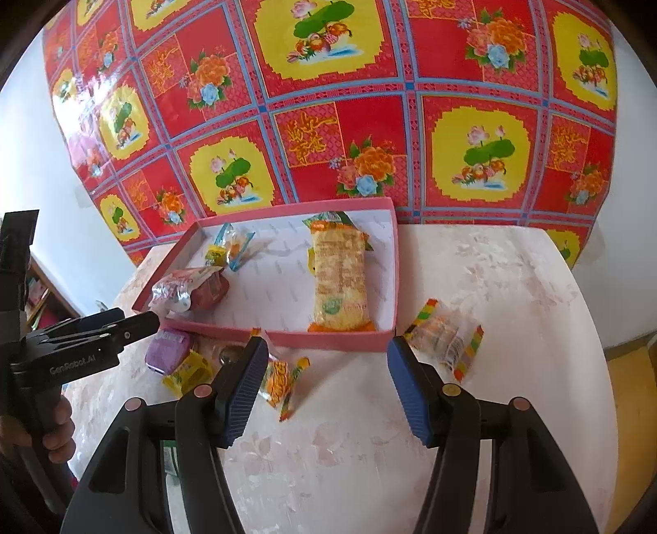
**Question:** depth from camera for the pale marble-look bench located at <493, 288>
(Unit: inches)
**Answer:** I'd say 7.5in.

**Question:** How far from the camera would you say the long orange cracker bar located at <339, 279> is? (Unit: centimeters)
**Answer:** About 19.3cm.

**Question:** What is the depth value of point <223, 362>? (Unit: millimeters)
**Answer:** Looks like 184mm.

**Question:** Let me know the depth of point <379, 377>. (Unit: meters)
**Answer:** Roughly 0.164m from the viewpoint.

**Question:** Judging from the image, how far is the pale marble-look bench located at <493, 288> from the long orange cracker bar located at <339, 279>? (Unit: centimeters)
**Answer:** I'd say 13.8cm.

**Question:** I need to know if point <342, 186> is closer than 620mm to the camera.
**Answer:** Yes

